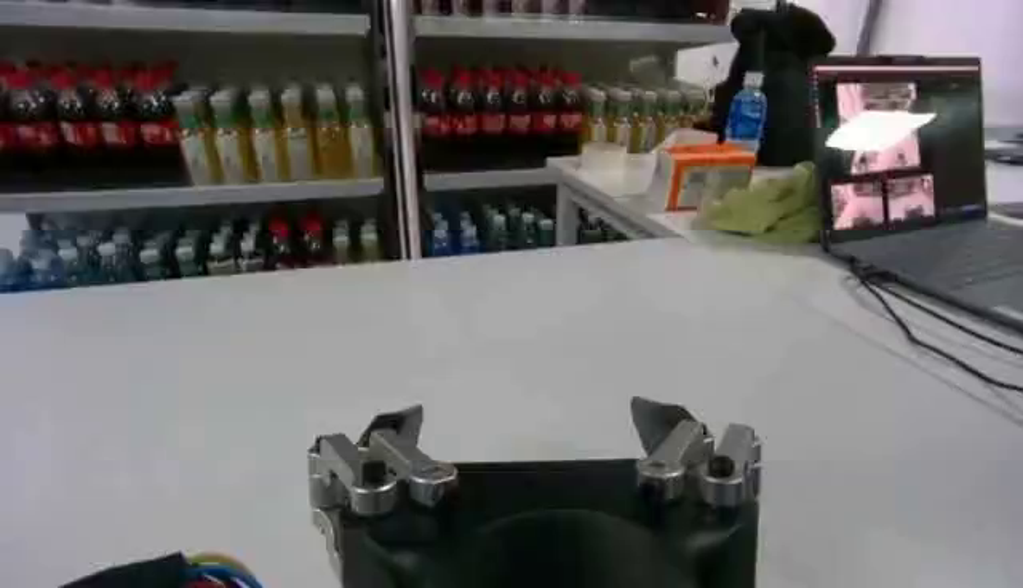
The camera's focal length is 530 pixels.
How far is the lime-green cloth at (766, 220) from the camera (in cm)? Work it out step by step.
Physical size: about 8.8 cm
Endpoints: (753, 185), (774, 242)
Size in the image = sqrt((774 - 753)^2 + (242 - 185)^2) = 61 px
Distance from the camera = focal length * physical size / size in the image = 530 * 8.8 / 61 = 76.5 cm
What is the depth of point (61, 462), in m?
0.32
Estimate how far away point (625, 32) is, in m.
1.33
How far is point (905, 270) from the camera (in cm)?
60.7
